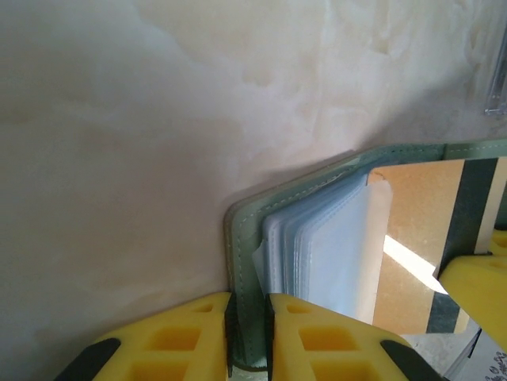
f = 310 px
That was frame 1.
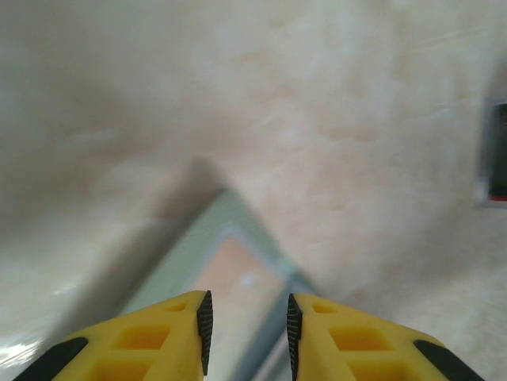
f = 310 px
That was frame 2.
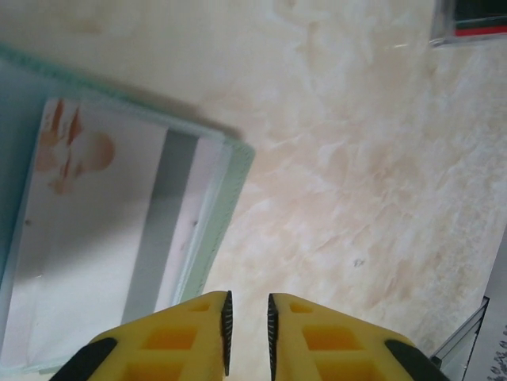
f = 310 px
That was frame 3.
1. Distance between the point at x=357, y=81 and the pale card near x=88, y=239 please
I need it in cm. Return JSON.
{"result_cm": 16.2}
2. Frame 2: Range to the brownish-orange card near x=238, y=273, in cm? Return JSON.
{"result_cm": 15.4}
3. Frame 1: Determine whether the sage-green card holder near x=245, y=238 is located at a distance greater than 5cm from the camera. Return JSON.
{"result": true}
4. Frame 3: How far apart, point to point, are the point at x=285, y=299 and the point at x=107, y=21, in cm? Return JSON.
{"result_cm": 10.1}
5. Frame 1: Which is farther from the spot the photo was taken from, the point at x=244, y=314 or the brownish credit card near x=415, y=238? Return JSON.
{"result": "brownish credit card near x=415, y=238"}
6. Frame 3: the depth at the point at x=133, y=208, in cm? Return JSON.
{"result_cm": 11.0}
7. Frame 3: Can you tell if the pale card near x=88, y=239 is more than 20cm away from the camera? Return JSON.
{"result": false}
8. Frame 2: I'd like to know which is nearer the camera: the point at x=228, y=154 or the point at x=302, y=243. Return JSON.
{"result": "point at x=228, y=154"}
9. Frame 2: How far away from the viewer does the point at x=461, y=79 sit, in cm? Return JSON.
{"result_cm": 24.8}
